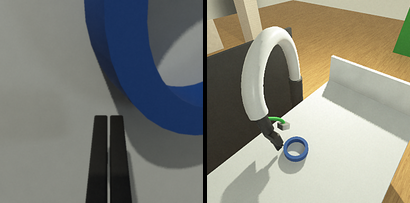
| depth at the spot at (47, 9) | 7.2 cm |
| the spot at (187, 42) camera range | 9.4 cm |
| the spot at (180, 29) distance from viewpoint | 9.0 cm |
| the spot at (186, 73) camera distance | 10.1 cm |
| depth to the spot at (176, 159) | 12.6 cm |
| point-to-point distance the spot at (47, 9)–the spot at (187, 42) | 6.2 cm |
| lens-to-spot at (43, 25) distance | 7.4 cm |
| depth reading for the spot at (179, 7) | 8.6 cm |
